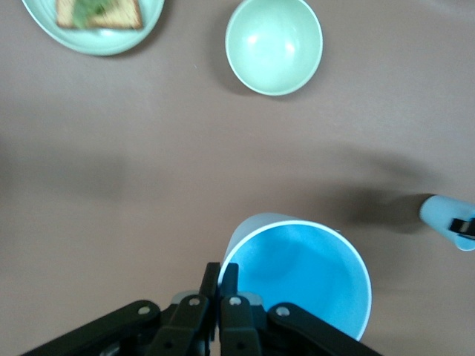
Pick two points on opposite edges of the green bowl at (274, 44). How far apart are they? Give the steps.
Actual size ≈ 13.5 cm
Opposite edges: (225, 48), (322, 48)
Apparent size = 322 - 225 = 97 px
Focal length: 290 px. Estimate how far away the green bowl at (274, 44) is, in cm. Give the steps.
Distance = focal length · actual size / apparent size = 290 · 13.5 / 97 = 40.4 cm
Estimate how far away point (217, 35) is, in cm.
43.6
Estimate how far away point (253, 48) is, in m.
0.433
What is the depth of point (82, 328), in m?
0.099
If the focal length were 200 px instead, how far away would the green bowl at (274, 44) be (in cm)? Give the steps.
Distance = focal length · actual size / apparent size = 200 · 13.5 / 97 = 27.8 cm
